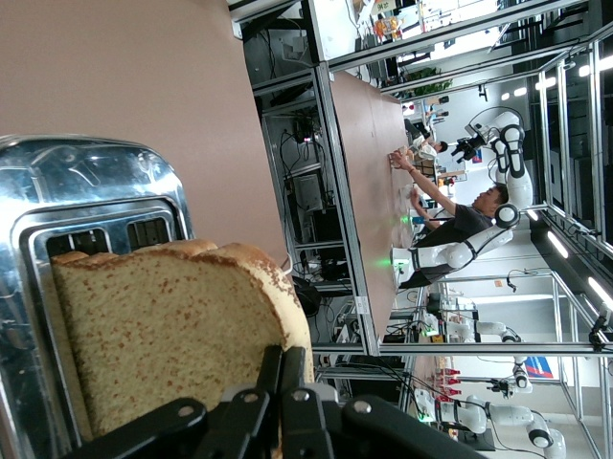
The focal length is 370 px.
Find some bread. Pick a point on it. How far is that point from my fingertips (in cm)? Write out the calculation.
Where the fingertips would meet: at (284, 365), depth ≈ 16.4 cm
Bread: at (163, 320), depth ≈ 17.4 cm
Ahead = object depth − fingertip depth = 17.4 − 16.4 = 1.0 cm
Right of the fingertips ≈ -5.8 cm
Down from the fingertips ≈ -1.7 cm
Total distance = √(ahead² + right² + down²) = √(1.0² + (-5.8)² + (-1.7)²) = 6.1 cm
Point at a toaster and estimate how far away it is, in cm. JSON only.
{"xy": [86, 182], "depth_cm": 21.4}
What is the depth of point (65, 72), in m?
0.40
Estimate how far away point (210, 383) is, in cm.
17.0
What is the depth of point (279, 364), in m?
0.14
